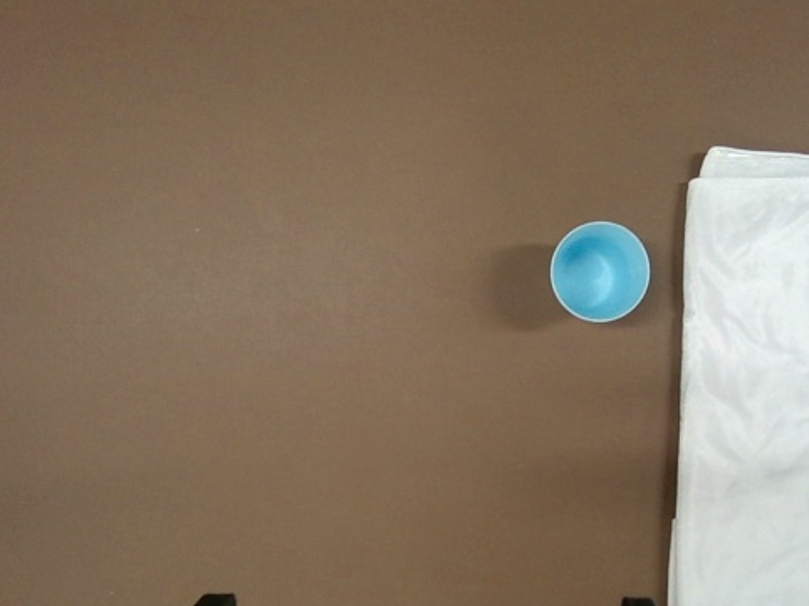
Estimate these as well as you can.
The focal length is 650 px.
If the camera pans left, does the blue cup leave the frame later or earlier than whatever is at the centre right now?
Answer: earlier
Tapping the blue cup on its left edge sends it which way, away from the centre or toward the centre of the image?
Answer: away from the centre
